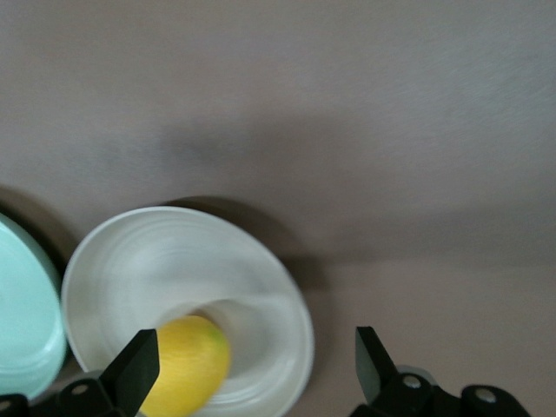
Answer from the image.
Say how far the tool tip is from the lemon.
~8.9cm
left or right of the gripper, the blue plate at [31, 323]?
Left
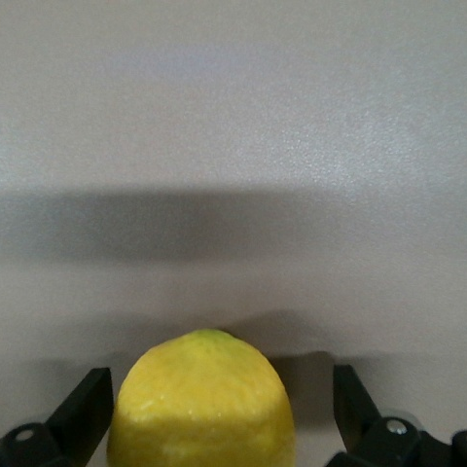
Say how far the tool tip is from the lemon.
~5.1cm
